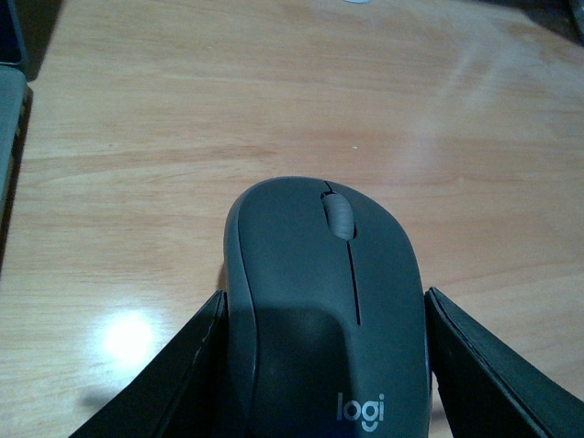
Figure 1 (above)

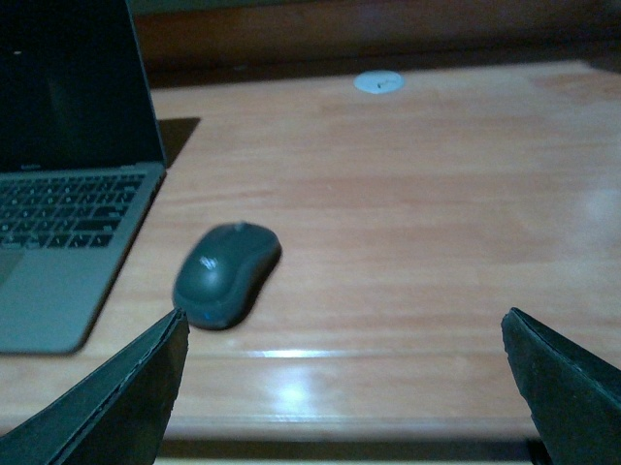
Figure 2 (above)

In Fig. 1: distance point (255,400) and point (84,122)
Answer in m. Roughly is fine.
0.17

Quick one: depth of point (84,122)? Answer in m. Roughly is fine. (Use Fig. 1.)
0.18

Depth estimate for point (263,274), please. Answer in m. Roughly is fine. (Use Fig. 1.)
0.09

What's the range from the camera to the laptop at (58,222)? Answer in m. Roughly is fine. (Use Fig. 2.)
0.35

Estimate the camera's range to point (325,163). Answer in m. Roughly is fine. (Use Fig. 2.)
0.40

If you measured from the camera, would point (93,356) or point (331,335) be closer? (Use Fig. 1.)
point (331,335)

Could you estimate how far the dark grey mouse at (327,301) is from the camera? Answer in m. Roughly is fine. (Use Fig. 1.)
0.08

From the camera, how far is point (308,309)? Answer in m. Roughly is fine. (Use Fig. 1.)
0.08

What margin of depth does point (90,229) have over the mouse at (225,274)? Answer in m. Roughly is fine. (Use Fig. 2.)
0.08

